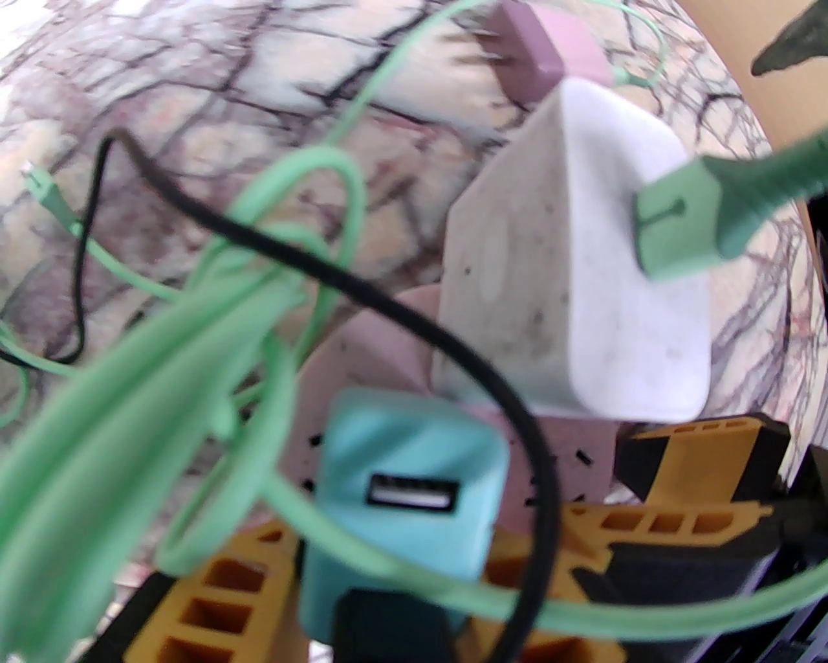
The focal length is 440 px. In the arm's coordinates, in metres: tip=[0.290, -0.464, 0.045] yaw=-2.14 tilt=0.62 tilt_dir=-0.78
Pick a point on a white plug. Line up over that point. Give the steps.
White plug: at (569, 259)
Going straight down, the gripper lands at: (356, 519)
Error right in the image: about 0.021 m
Error up in the image: about 0.048 m
Image right, in the arm's axes = (cos(yaw), sin(yaw)) = (cos(-2.14), sin(-2.14)) = (-0.539, -0.842)
Image up, in the arm's axes = (-sin(yaw), cos(yaw)) = (0.842, -0.539)
Move = error right * image right + error up * image up = 0.021 * (-0.539, -0.842) + 0.048 * (0.842, -0.539) = (0.029, -0.044) m
New position = tip + move = (0.290, -0.464) + (0.029, -0.044) = (0.319, -0.508) m
Distance to move = sqrt(0.029^2 + (-0.044)^2) = 0.053 m
Lined up before the move (within 0.02 m)? 0.053 >= 0.02, so no
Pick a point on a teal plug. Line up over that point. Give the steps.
Teal plug: at (407, 493)
Going straight down, the gripper lands at: (356, 519)
Error right in the image: about 0.003 m
Error up in the image: about 0.016 m
Image right, in the arm's axes = (cos(yaw), sin(yaw)) = (cos(-2.14), sin(-2.14)) = (-0.539, -0.842)
Image up, in the arm's axes = (-sin(yaw), cos(yaw)) = (0.842, -0.539)
Move = error right * image right + error up * image up = 0.003 * (-0.539, -0.842) + 0.016 * (0.842, -0.539) = (0.012, -0.011) m
New position = tip + move = (0.290, -0.464) + (0.012, -0.011) = (0.302, -0.475) m
Distance to move = sqrt(0.012^2 + (-0.011)^2) = 0.016 m
Lined up before the move (within 0.02 m)? 0.016 < 0.02, so yes
